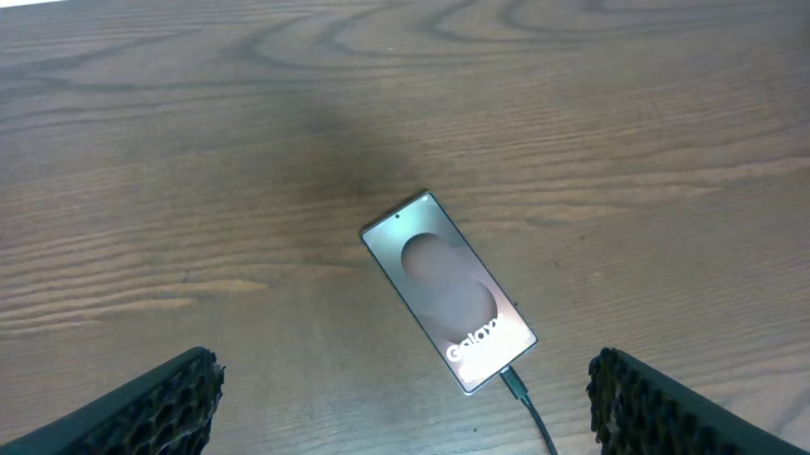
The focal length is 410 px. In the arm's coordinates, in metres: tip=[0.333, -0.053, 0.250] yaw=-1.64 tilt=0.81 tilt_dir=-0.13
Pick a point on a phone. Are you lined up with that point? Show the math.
Phone: at (462, 309)
Spot straight below the gripper: (385, 375)
Offset right in the image ≈ 0.063 m
Offset up in the image ≈ 0.054 m
Image right, in the arm's axes = (cos(yaw), sin(yaw)) = (cos(-1.64), sin(-1.64)) = (-0.069, -0.998)
Image up, in the arm's axes = (-sin(yaw), cos(yaw)) = (0.998, -0.069)
Move = offset right · image right + offset up · image up = 0.063 · (-0.069, -0.998) + 0.054 · (0.998, -0.069) = (0.050, -0.067) m
New position = tip + move = (0.333, -0.053) + (0.050, -0.067) = (0.383, -0.120) m
Distance to move = √(0.050² + (-0.067)²) = 0.084 m
Lined up (within 0.02 m)? 0.084 ≥ 0.02, so no
